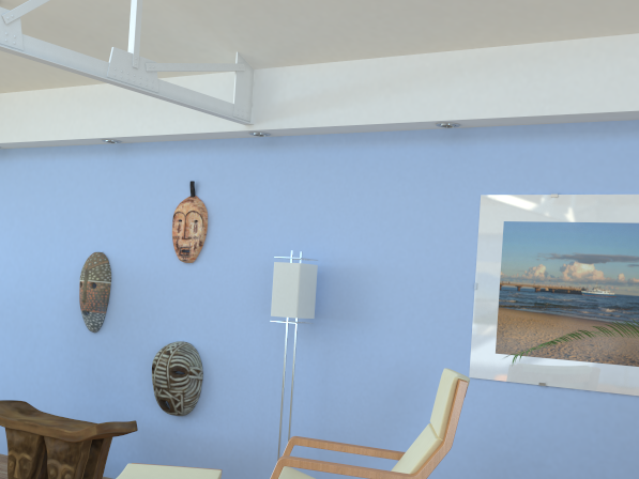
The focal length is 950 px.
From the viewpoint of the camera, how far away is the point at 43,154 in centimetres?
672

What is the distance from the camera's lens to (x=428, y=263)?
5.02 m

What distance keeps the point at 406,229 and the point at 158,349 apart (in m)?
1.88

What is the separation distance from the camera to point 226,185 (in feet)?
19.0

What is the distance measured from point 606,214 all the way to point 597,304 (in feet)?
1.41

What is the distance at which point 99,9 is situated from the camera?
5.35 metres

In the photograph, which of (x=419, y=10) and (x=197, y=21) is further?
(x=197, y=21)

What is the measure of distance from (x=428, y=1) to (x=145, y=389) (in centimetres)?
304

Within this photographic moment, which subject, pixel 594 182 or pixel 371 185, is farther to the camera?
pixel 371 185

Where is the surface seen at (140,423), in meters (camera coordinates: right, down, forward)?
(-1.15, 1.18, 6.03)

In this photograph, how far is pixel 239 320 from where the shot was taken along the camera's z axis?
5662 millimetres

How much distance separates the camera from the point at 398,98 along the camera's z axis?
497 cm

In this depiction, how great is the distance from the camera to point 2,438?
6727 millimetres

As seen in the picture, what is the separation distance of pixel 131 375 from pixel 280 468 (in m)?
2.49

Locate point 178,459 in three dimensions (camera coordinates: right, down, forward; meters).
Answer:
(-0.88, 1.37, 5.83)

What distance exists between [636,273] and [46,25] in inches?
142

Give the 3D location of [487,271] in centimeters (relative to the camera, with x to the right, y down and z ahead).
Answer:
(85, 16, 482)

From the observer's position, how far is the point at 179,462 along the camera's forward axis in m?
5.83

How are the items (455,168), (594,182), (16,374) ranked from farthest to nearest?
1. (16,374)
2. (455,168)
3. (594,182)

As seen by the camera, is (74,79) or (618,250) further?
(74,79)

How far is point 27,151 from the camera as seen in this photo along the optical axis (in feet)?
22.4

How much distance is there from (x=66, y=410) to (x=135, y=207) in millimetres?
1473

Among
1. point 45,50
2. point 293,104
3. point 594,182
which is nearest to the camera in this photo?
point 45,50
